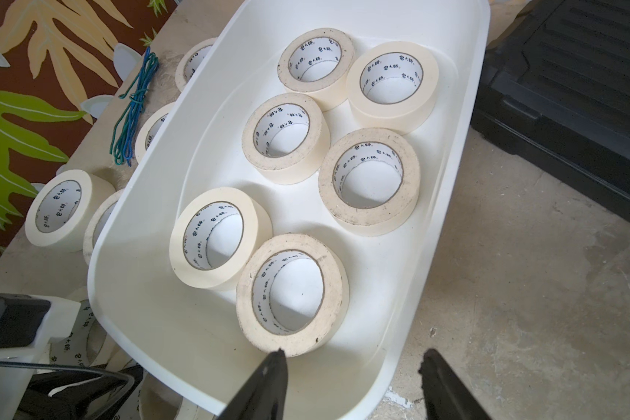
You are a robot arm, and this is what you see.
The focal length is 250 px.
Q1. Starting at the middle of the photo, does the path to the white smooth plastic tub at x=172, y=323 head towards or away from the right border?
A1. away from

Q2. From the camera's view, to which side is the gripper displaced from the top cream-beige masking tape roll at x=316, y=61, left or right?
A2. right

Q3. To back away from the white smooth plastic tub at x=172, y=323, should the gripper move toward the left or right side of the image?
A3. right

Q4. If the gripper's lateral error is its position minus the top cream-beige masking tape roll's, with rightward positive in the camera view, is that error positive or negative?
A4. positive

